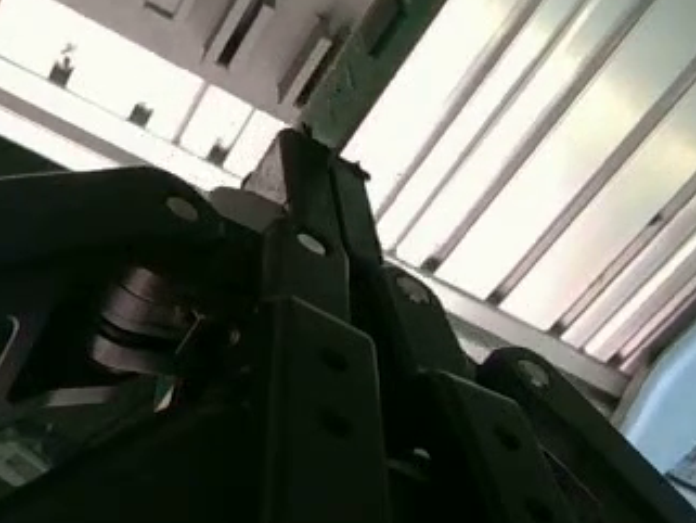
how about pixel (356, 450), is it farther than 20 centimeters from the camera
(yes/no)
No
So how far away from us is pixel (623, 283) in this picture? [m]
0.444 meters
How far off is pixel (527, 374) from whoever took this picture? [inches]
5.1 inches
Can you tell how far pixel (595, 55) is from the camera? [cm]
37.7 centimeters
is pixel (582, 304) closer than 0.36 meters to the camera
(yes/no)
No
